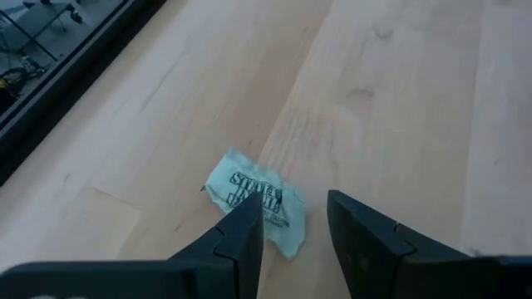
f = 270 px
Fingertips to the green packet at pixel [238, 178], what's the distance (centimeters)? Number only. 3.0
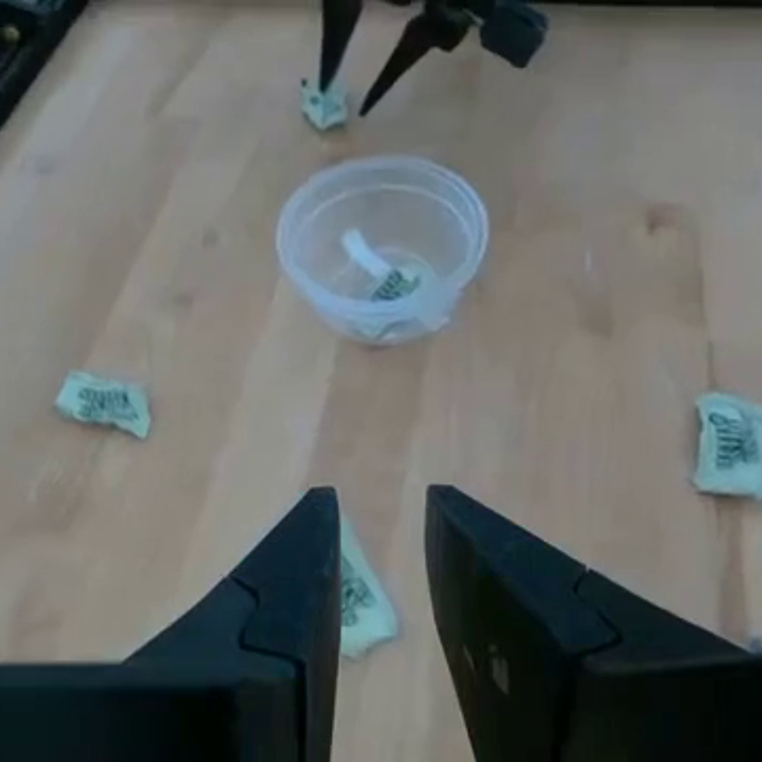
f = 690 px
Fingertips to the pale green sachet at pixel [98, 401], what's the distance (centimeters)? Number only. 29.1
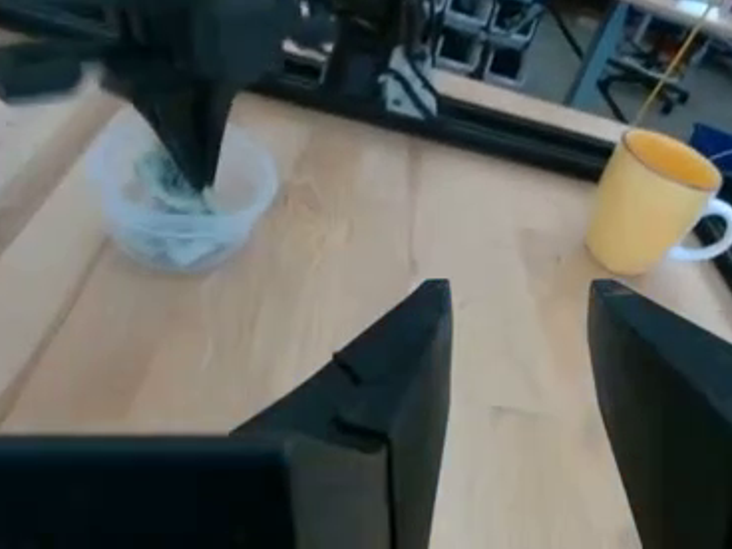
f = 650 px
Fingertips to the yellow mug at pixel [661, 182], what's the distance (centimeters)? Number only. 39.3
